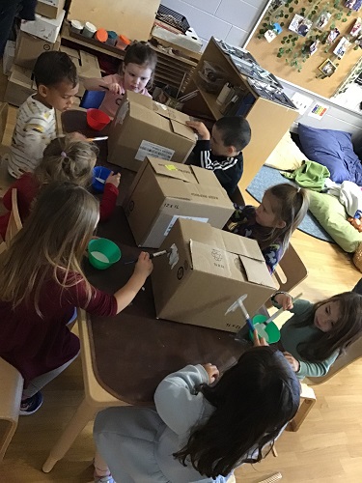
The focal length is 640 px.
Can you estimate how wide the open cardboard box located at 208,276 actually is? ~1.2 feet
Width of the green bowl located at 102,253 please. ~0.4 feet
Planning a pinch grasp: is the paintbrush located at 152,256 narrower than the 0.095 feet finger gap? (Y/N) Y
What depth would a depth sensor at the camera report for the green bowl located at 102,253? ~6.8 feet
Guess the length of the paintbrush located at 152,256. ~0.5 feet
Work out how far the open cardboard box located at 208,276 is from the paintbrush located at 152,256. ~0.9 feet
